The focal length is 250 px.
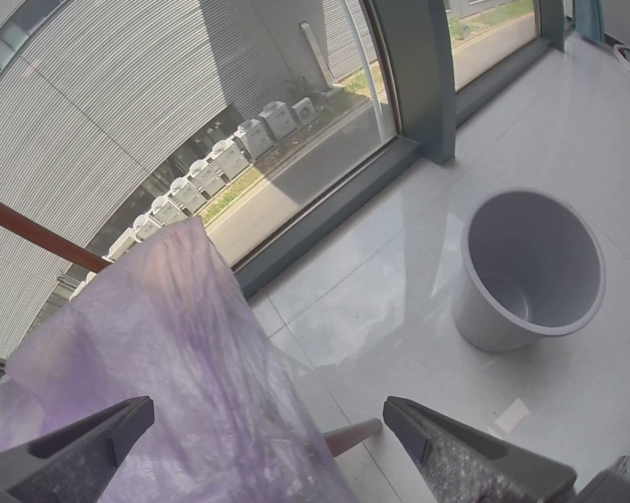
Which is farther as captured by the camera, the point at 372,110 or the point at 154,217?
the point at 372,110

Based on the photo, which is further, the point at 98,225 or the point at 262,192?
the point at 262,192

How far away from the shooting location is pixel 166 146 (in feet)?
1.420

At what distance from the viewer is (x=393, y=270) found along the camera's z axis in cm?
59.8

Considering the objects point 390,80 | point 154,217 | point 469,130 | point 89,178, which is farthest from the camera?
point 469,130

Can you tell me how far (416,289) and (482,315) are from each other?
23.0 centimetres

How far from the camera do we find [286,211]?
2.326ft

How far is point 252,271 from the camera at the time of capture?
0.670 metres

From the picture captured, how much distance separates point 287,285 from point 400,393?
386mm

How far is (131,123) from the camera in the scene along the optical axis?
36.4 centimetres

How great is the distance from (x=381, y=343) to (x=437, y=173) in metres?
0.518

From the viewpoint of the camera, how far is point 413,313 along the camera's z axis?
52.9 cm

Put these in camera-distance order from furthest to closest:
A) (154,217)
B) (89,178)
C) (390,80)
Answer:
(390,80) > (154,217) > (89,178)

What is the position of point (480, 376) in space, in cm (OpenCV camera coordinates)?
(33.7, 23.0, 41.6)

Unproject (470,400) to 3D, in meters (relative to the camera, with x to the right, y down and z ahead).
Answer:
(0.314, 0.271, 0.399)

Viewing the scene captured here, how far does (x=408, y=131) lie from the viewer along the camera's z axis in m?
0.719

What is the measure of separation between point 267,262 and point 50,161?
569 mm

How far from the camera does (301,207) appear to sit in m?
0.729

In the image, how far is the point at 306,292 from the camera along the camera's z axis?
0.640 metres

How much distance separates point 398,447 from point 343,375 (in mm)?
186

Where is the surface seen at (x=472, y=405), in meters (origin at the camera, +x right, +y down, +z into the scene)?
(0.317, 0.278, 0.392)

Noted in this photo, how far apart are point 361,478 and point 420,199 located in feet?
2.240
